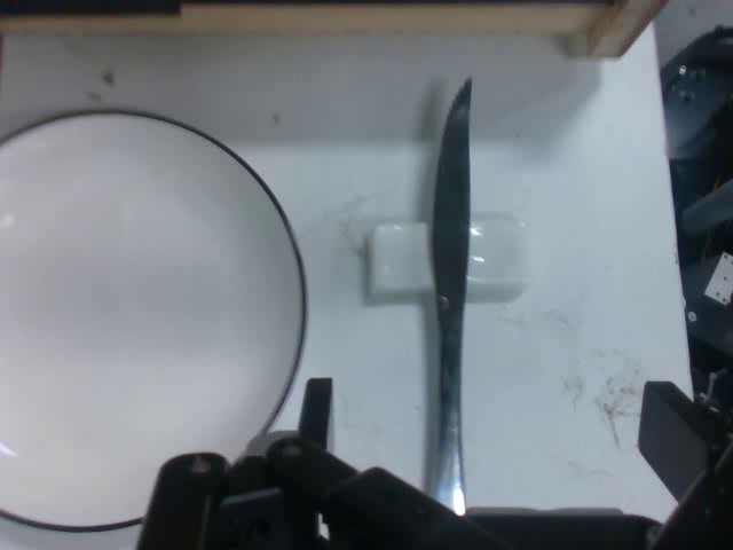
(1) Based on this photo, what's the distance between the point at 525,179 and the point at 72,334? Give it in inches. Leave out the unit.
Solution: 8.5
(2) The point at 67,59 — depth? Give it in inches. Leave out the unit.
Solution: 13.0
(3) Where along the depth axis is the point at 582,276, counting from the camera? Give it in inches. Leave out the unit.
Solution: 12.4
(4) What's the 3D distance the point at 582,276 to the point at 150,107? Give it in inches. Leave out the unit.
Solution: 8.5
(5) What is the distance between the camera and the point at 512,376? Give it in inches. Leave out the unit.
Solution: 12.1
